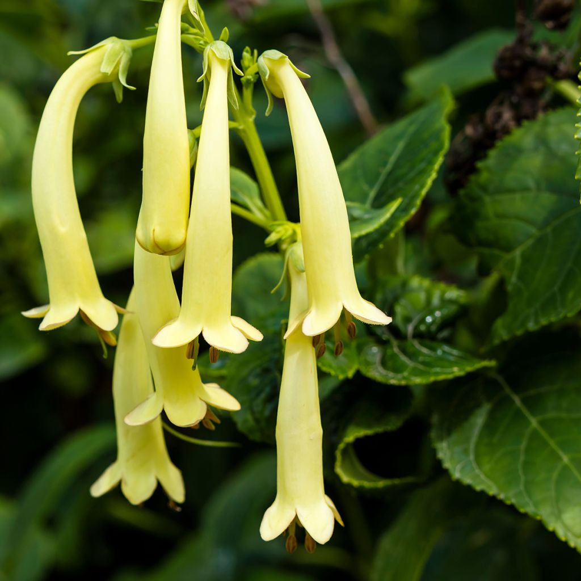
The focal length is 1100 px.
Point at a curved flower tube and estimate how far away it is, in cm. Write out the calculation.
Location: (211, 228)
Endpoints: (207, 340), (218, 41)
Size in the image = √((218 − 207)² + (340 − 41)²) = 299 px
Actual size ≈ 4.3 cm
Depth = focal length × actual size ÷ size in the image = 1100 × 4.3 ÷ 299 = 15.8 cm
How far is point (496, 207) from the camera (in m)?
0.202
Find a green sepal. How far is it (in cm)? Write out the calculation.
Location: (207, 71)
Endpoints: (218, 40), (234, 108)
Size in the image = √((234 − 218)² + (108 − 40)²) = 70 px
Actual size ≈ 1.0 cm
Depth = focal length × actual size ÷ size in the image = 1100 × 1.0 ÷ 70 = 15.7 cm
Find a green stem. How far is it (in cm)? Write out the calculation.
Location: (259, 160)
Endpoints: (236, 90), (281, 220)
Size in the image = √((281 − 236)² + (220 − 90)²) = 138 px
Actual size ≈ 2.2 cm
Depth = focal length × actual size ÷ size in the image = 1100 × 2.2 ÷ 138 = 17.5 cm
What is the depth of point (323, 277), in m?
0.158
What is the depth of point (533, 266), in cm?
19.3
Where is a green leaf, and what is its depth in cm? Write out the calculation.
Location: (394, 172)
Endpoints: (354, 256), (446, 91)
Size in the image = √((446 − 354)² + (256 − 91)²) = 189 px
Actual size ≈ 3.5 cm
Depth = focal length × actual size ÷ size in the image = 1100 × 3.5 ÷ 189 = 20.4 cm
